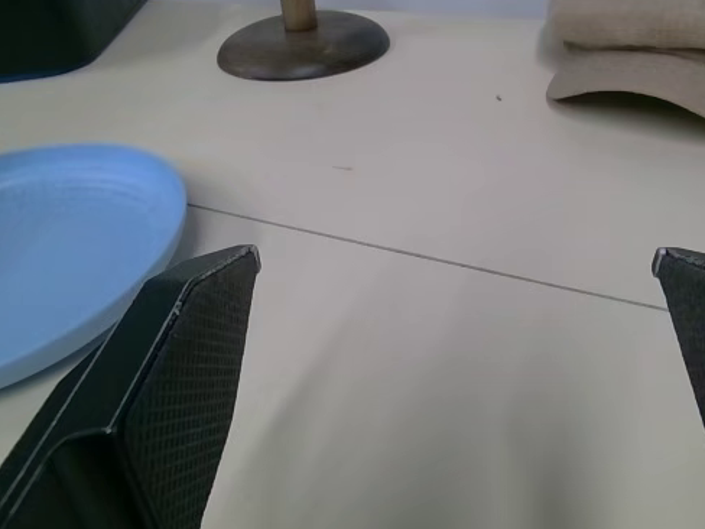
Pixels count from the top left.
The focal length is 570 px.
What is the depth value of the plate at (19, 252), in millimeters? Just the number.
292

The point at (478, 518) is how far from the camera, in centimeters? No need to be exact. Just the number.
17

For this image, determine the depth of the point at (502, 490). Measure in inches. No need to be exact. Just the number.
7

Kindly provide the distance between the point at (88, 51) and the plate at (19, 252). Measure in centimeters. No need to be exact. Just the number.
30

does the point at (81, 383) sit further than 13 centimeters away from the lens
no

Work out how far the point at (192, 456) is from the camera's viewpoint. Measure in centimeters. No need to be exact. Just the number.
7

